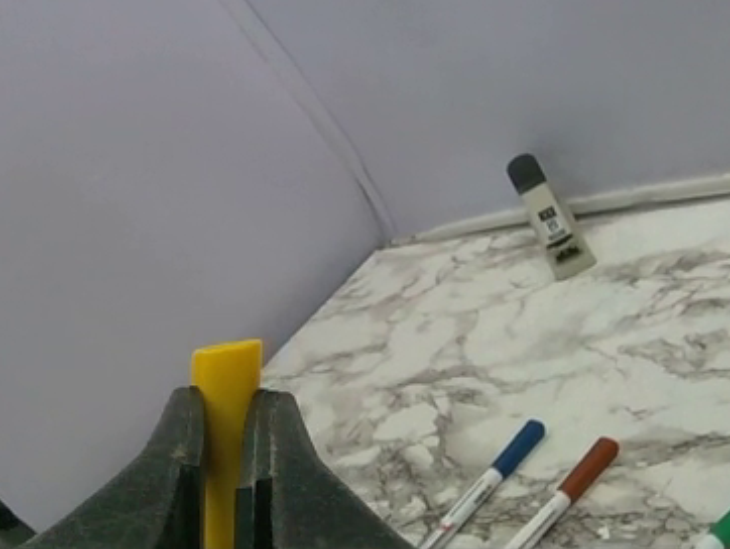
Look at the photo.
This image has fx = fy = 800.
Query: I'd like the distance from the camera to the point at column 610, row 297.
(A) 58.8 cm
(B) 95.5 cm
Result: A
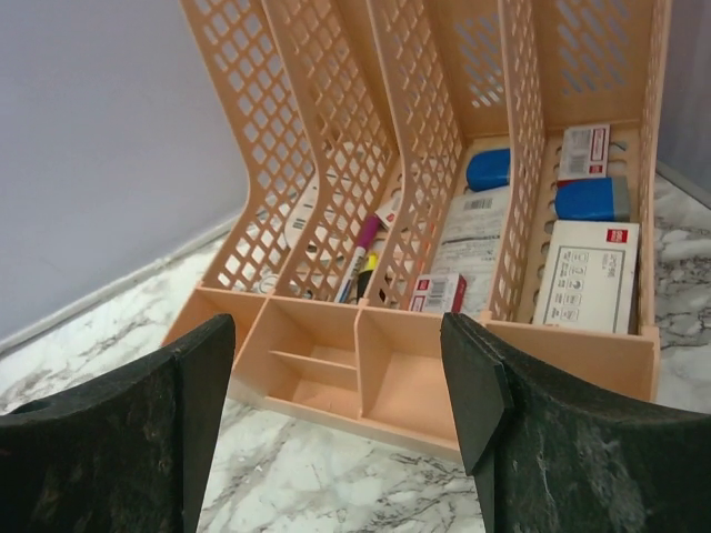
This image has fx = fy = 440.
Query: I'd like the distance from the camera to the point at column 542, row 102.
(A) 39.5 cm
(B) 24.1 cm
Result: A
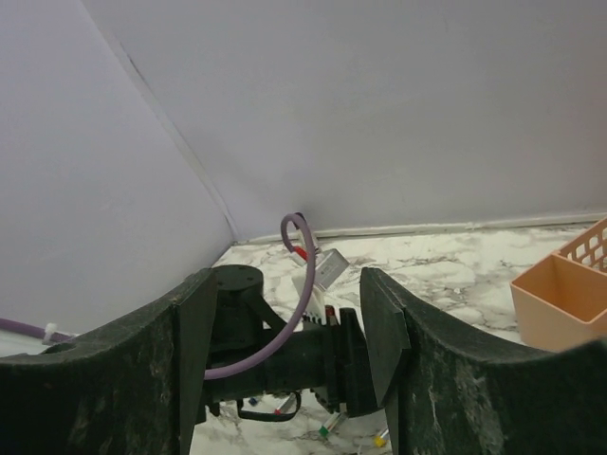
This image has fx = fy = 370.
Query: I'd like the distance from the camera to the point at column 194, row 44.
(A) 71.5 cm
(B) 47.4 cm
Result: A
